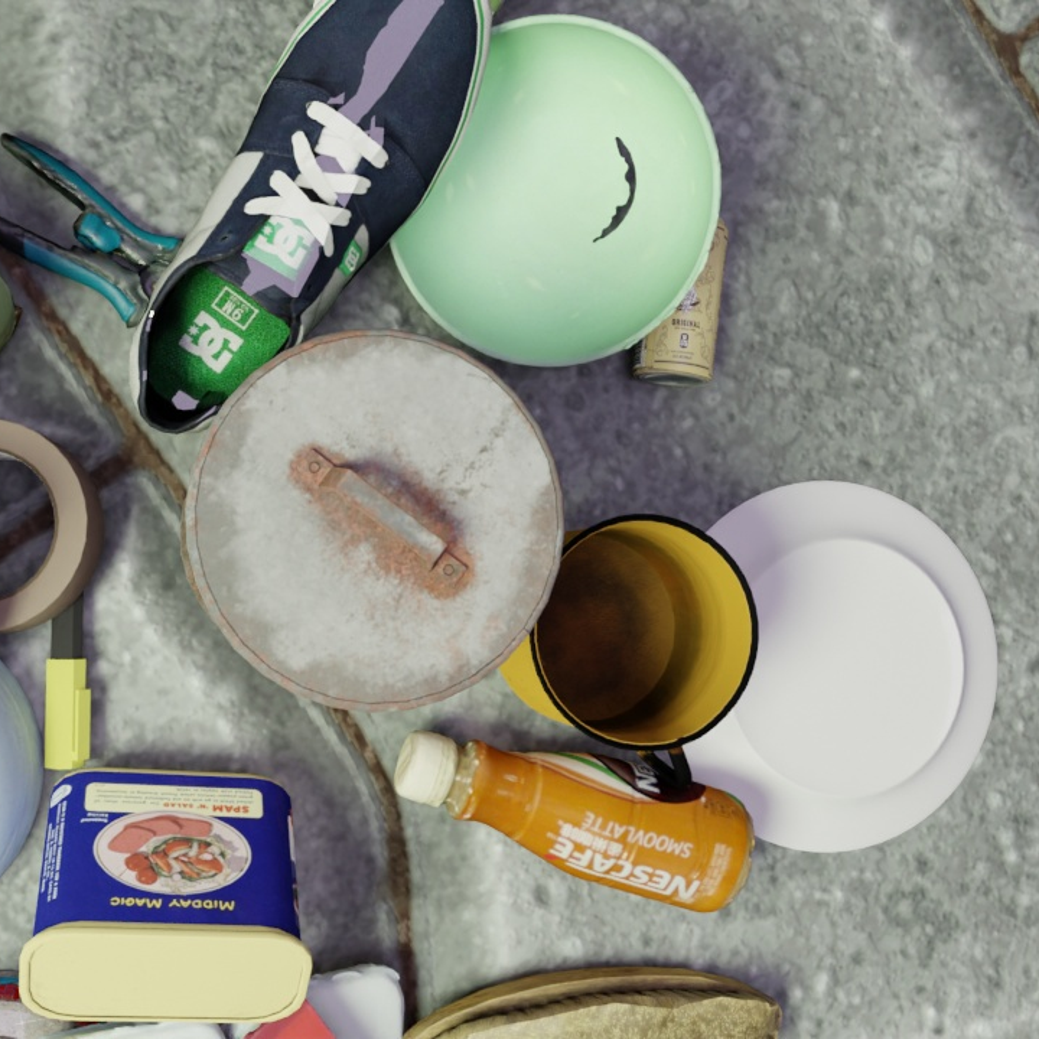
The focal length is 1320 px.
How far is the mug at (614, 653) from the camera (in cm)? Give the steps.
Edges: (705, 532), (588, 736)
True size ≈ 10.8 cm
Size in the image = √((705 − 588)² + (736 − 532)²) = 235 px
Depth = focal length × true size / size in the image = 1320 × 10.8 / 235 = 60.7 cm
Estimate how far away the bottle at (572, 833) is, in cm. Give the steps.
Edges: (395, 765), (749, 864)
True size ≈ 17.3 cm
Size in the image = √((749 − 395)² + (864 − 765)²) = 368 px
Depth = focal length × true size / size in the image = 1320 × 17.3 / 368 = 62.1 cm
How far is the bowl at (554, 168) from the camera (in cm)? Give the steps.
Edges: (645, 39), (492, 357)
True size ≈ 16.3 cm
Size in the image = √((645 − 492)² + (357 − 39)²) = 353 px
Depth = focal length × true size / size in the image = 1320 × 16.3 / 353 = 61.0 cm
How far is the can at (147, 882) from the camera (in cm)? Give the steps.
Edges: (18, 964), (313, 964)
True size ≈ 12.7 cm
Size in the image = 313 − 18 = 295 px
Depth = focal length × true size / size in the image = 1320 × 12.7 / 295 = 56.8 cm
